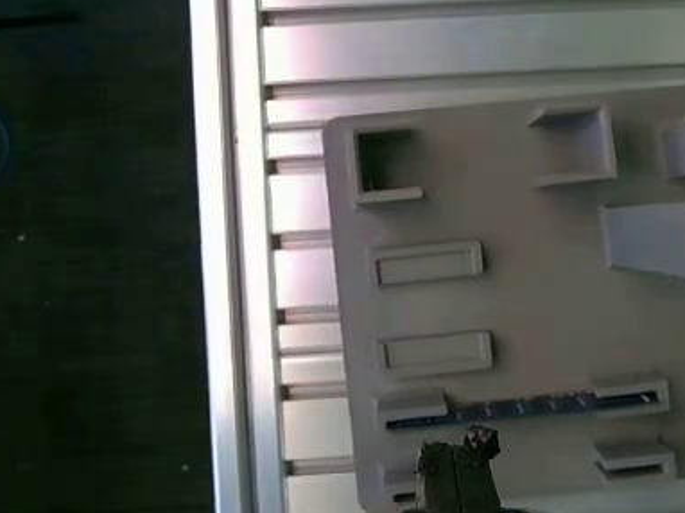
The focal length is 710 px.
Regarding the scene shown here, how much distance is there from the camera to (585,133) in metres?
0.35

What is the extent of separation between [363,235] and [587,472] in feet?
0.56

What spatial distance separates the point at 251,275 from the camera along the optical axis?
38.4 centimetres

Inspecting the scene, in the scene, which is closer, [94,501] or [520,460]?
[520,460]

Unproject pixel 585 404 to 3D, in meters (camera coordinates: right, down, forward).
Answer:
(0.121, 0.074, 0.350)

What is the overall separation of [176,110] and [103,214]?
215 mm

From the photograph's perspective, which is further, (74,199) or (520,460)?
(74,199)

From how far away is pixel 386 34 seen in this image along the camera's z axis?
0.37 meters

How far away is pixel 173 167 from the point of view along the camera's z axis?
1228 millimetres

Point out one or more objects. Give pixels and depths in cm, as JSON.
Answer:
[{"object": "fixture plate", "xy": [554, 296], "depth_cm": 36.7}]

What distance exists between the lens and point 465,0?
36.8 cm

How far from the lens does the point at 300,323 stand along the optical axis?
0.38 metres

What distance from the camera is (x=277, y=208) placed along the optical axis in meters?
0.38

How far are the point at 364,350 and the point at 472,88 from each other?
0.490 ft

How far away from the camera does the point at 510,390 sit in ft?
1.22

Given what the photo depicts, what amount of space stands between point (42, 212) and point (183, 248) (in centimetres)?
25.0

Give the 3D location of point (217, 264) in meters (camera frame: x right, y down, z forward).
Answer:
(-0.065, 0.004, 0.384)

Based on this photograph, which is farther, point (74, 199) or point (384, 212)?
point (74, 199)
